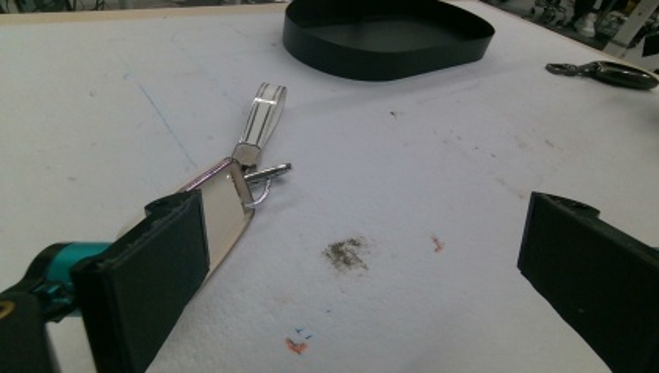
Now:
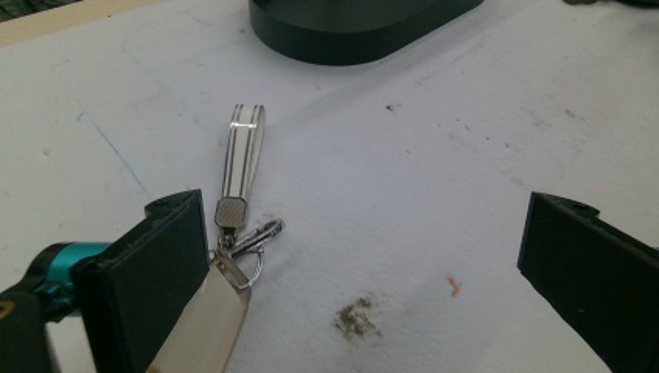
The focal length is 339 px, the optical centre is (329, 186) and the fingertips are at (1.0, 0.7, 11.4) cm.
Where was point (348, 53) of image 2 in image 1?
[363, 69]
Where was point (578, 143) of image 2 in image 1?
[555, 164]
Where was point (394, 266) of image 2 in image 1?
[384, 220]
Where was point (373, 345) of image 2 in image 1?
[359, 275]
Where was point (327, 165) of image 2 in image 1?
[333, 142]
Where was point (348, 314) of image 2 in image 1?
[339, 248]
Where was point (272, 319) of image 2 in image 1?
[269, 240]
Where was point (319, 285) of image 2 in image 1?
[315, 222]
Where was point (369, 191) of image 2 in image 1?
[368, 165]
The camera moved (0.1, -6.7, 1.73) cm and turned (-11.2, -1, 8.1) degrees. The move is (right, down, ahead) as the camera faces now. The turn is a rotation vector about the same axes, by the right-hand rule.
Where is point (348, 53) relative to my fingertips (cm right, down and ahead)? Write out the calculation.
In image 1: (363, 69)
Lens distortion: small
Without the rotation = (363, 69) rotated by (11.2, 1, -8.1) degrees = (349, -16)
Shift in y = -16 - 53 = -69 px
Pixels from centre = -16 - 186 = -202 px
Depth = (focal length × move down - pixels from centre × move ahead) / shift = (339 × (-6.7) - (-202) × 1.73) / (-69) = (-2271.3 - (-349.46)) / (-69) = -1921.84 / (-69) = 27.9 cm
Right of the camera = (x - centre x) × depth / focal length = (348 - 329) × 27.9 / 339 = 1.6 cm
Down from the camera = (y - centre y) × depth / focal length = (53 - 186) × 27.9 / 339 = -10.9 cm
From the fingertips = (right, down, depth) - fingertips = (1.6, -10.9, 27.9) - (1.0, 0.7, 11.4) = (0.6, -11.6, 16.5) cm
Would the fingertips close on that exact spot? no
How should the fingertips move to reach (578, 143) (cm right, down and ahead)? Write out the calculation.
In image 1: (555, 164)
Lens distortion: small
Without the rotation = (555, 164) rotated by (11.2, 1, -8.1) degrees = (563, 61)
Shift in y = 61 - 143 = -82 px
Pixels from centre = 61 - 186 = -125 px
Depth = (focal length × move down - pixels from centre × move ahead) / shift = (339 × (-6.7) - (-125) × 1.73) / (-82) = (-2271.3 - (-216.25)) / (-82) = -2055.05 / (-82) = 25.1 cm
Right of the camera ≈ 18.7 cm
Down from the camera ≈ -3.2 cm
From the fingertips = (right, down, depth) - fingertips = (18.7, -3.2, 25.1) - (1.0, 0.7, 11.4) = (17.7, -3.9, 13.7) cm
Would the fingertips close on that exact spot? no
